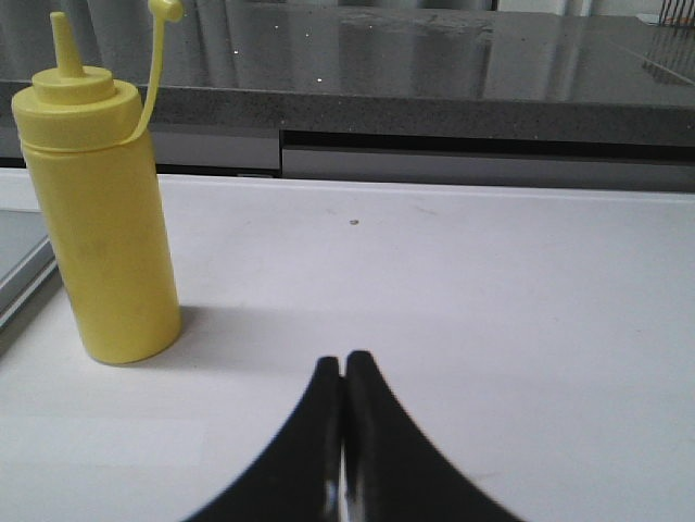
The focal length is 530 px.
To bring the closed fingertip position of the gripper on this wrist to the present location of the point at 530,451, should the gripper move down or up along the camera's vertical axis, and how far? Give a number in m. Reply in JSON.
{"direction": "down", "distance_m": 0.077}

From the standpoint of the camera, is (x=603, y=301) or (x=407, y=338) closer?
(x=407, y=338)

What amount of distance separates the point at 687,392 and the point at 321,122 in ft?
1.239

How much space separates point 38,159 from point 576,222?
0.443 m

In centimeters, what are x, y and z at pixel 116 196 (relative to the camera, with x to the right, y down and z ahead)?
(-11.8, -2.7, 28.0)

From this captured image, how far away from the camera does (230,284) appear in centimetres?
41.5

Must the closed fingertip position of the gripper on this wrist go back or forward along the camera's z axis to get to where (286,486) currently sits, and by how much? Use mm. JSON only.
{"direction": "back", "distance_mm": 49}

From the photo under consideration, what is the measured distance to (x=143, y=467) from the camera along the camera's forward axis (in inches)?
10.89

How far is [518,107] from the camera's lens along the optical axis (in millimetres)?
519

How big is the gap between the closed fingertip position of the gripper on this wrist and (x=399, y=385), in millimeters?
220

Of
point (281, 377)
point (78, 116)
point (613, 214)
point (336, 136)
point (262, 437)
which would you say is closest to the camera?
point (78, 116)

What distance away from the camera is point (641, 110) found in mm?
515

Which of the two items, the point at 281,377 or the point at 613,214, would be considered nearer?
the point at 281,377

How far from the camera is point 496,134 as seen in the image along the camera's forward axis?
534 mm

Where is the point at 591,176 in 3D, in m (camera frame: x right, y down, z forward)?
(0.263, -0.076, 0.573)

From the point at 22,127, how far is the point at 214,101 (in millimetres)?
290

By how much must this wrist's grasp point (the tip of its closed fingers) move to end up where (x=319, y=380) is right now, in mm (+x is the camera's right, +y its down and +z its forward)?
(-7, -8, -17)

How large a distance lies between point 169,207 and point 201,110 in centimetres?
10.4

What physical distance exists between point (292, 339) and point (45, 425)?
0.490ft

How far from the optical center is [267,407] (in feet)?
1.024

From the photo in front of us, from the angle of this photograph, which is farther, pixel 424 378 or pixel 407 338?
pixel 407 338

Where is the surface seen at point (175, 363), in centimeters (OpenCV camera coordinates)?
(-10.6, 7.3, 33.9)

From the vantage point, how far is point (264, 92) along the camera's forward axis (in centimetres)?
52.6

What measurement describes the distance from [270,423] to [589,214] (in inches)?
14.86

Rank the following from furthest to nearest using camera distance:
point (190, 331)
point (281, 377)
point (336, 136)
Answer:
point (336, 136) → point (190, 331) → point (281, 377)

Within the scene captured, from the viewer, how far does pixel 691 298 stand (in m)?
0.412

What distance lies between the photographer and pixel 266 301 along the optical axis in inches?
15.64
